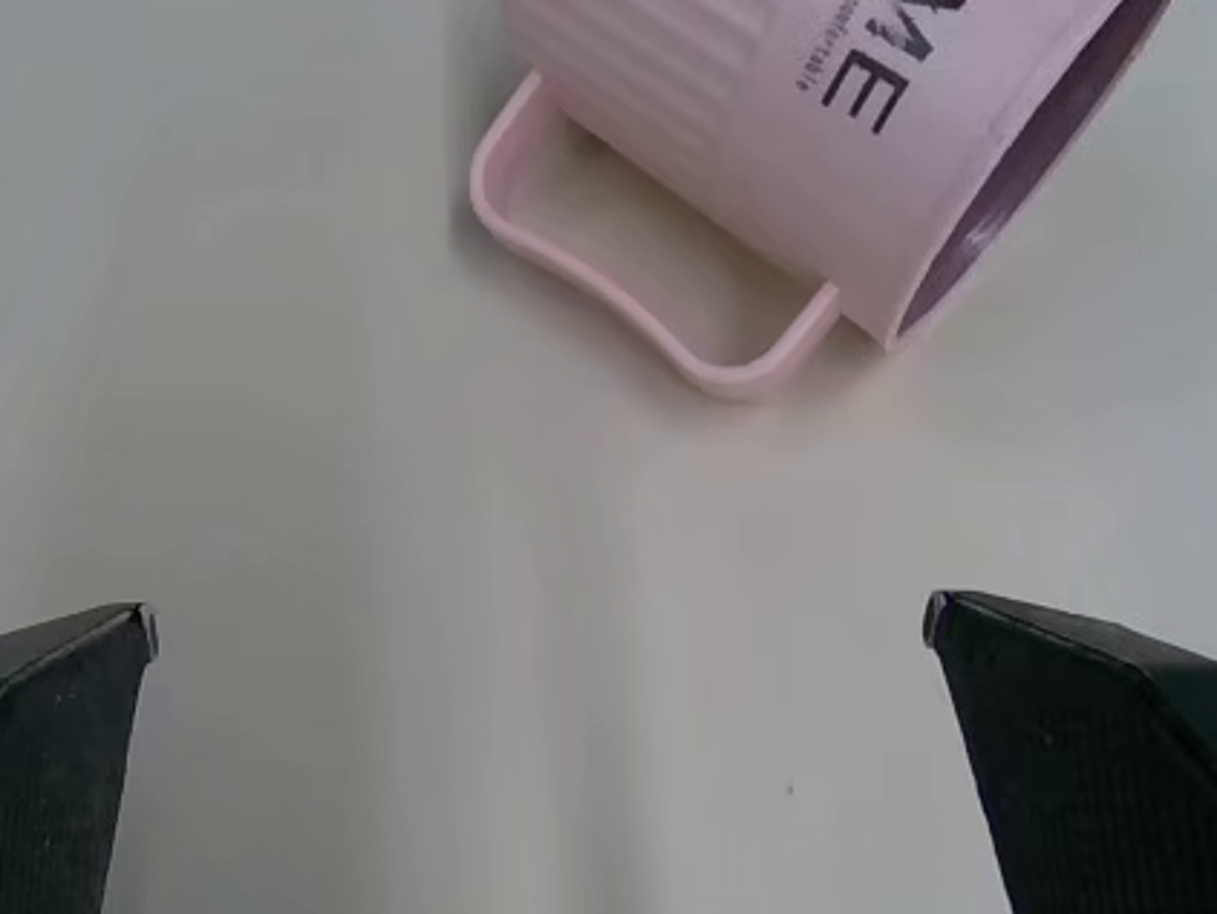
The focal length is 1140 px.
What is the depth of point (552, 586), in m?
0.220
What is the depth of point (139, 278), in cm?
24.6
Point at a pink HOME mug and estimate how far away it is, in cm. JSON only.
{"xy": [852, 64], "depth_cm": 17.7}
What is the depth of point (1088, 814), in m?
0.078
